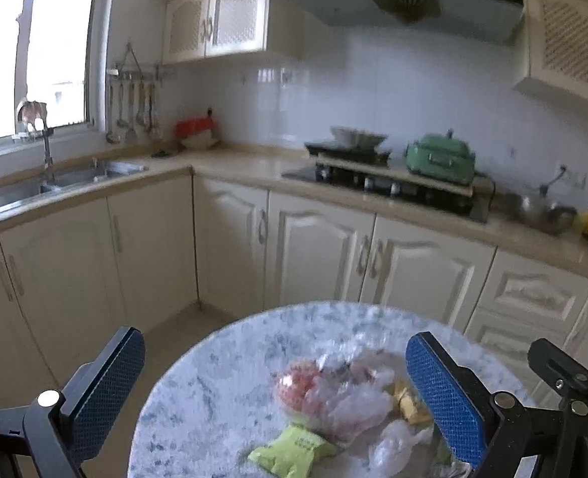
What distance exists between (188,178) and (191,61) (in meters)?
0.706

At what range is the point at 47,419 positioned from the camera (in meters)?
0.055

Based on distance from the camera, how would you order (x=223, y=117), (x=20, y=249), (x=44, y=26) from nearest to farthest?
(x=20, y=249), (x=44, y=26), (x=223, y=117)

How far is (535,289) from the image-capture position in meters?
0.775

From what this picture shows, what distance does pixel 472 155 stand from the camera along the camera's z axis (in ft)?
2.901

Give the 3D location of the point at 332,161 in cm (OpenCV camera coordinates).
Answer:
(13.6, -27.1, 110.2)

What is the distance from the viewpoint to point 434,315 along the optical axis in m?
0.975

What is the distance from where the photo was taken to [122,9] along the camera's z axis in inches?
44.13

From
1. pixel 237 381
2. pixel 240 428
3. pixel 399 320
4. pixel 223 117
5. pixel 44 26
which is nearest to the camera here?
pixel 240 428

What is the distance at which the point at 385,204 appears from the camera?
955 mm

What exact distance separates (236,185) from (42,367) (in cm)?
101.1

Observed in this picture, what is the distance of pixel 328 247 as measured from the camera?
109.1 centimetres

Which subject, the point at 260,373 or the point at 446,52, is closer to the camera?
the point at 260,373

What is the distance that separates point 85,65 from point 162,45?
0.442 m

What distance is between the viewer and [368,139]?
1082mm

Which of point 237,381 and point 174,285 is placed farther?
point 174,285

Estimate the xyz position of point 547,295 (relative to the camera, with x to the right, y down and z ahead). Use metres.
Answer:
(0.784, 0.161, 0.758)

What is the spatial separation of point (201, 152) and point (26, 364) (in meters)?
1.300

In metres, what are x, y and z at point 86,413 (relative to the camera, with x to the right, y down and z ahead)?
(-0.057, 0.048, 0.067)

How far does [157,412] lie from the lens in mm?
339

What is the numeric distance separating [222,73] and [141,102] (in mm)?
503

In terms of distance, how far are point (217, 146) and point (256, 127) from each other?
0.923ft

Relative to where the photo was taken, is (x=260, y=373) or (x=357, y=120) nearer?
(x=260, y=373)
